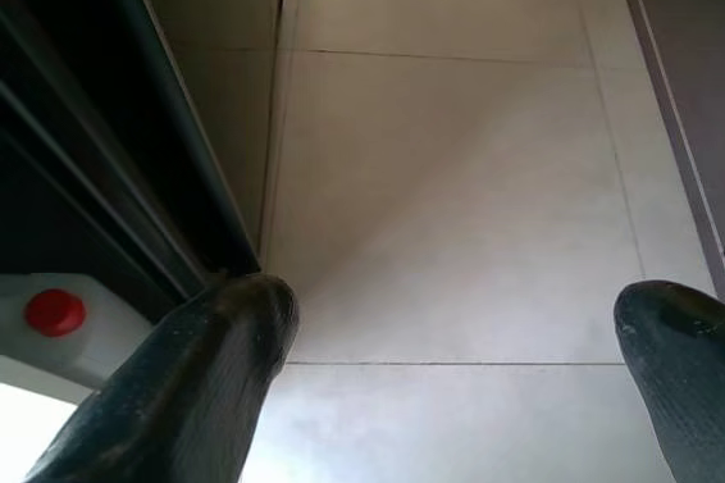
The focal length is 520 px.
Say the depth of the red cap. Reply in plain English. Around 44.0 centimetres.
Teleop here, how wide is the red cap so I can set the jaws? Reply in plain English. That'd be about 4.8 centimetres.
